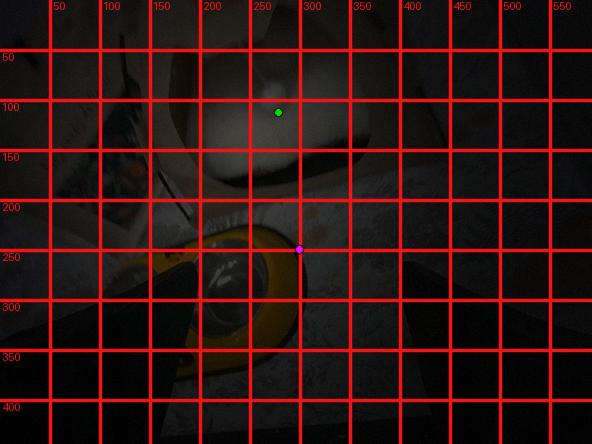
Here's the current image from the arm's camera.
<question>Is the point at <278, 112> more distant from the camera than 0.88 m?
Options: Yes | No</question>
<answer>No</answer>
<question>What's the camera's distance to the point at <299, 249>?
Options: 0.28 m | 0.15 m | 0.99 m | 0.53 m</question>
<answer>0.53 m</answer>
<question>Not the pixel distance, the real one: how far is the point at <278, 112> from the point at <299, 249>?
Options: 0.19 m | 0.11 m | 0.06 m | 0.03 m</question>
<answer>0.19 m</answer>
